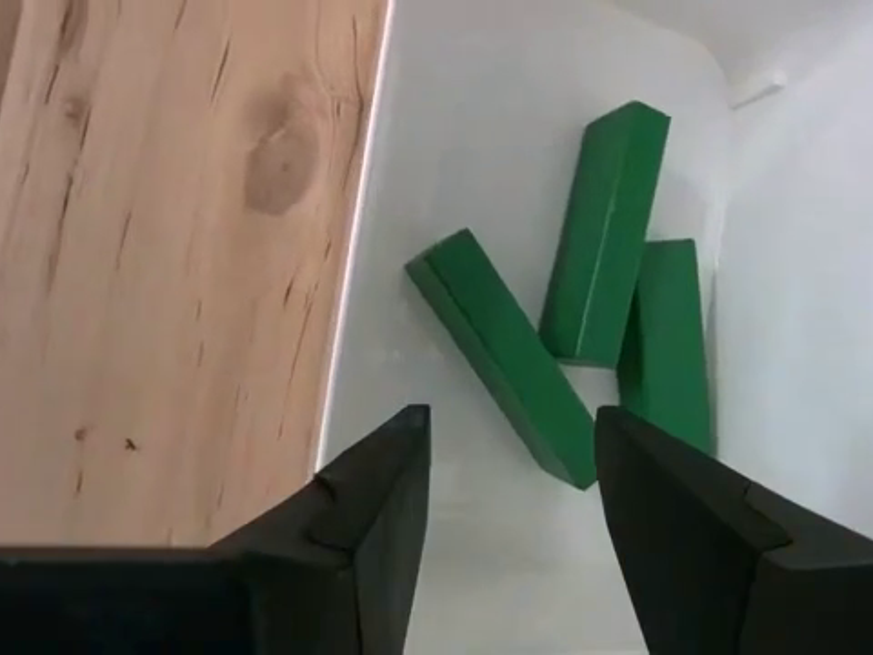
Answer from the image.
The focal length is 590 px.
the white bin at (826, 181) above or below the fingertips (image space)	above
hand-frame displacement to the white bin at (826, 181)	right: 0.093 m, up: 0.039 m and forward: 0.078 m
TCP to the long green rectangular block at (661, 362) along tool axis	0.066 m
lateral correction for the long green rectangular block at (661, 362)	right
